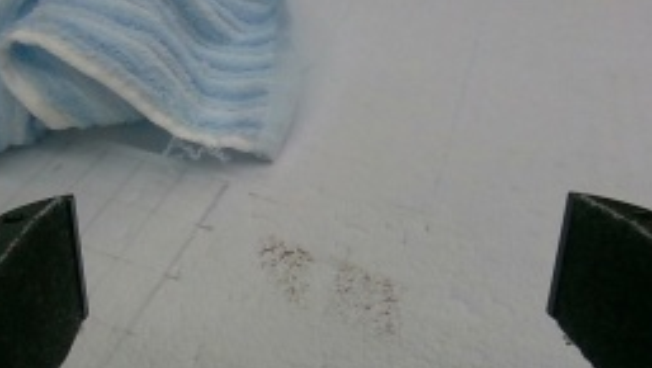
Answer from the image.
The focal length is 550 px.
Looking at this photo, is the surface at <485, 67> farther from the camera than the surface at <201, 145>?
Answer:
Yes.
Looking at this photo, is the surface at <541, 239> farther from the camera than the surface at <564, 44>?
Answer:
No.
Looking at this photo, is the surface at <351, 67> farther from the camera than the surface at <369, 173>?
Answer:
Yes.
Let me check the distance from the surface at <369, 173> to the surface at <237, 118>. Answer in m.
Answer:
0.059
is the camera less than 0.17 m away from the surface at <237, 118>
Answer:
No.
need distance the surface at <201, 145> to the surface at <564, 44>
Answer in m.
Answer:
0.184
